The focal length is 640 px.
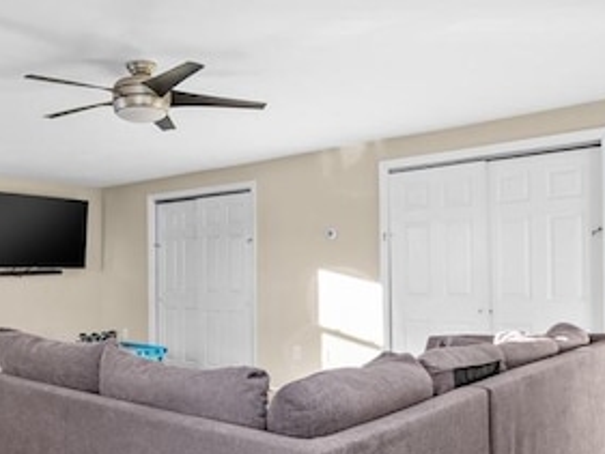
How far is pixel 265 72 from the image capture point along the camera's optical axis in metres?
3.65

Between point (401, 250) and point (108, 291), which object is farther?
point (108, 291)

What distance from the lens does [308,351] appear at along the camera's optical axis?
5971mm

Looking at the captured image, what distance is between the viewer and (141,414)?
65.8 inches

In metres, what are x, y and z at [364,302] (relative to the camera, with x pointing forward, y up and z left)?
(5.62, -0.65, -0.48)

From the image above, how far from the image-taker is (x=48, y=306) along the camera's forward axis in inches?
275

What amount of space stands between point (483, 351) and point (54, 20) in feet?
7.27

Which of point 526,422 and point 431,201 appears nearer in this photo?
point 526,422

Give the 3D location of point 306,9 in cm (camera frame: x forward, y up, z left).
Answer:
(289, 92, 1)

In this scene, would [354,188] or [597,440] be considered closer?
[597,440]

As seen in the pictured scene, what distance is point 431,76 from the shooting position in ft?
12.9

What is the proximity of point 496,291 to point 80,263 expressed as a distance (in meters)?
4.52

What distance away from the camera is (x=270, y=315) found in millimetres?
6267

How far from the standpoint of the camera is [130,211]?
749 cm

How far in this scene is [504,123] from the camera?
507 centimetres

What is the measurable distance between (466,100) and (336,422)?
131 inches

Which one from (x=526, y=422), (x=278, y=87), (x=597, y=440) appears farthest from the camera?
(x=278, y=87)

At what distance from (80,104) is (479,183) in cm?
297

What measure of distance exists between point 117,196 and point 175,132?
2.94m

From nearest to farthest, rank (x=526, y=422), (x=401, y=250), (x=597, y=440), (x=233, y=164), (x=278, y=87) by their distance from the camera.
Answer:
1. (x=526, y=422)
2. (x=597, y=440)
3. (x=278, y=87)
4. (x=401, y=250)
5. (x=233, y=164)

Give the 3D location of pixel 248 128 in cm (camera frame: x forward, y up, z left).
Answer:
(495, 74, 44)

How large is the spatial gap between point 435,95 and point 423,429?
298 centimetres

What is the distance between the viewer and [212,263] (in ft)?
22.2
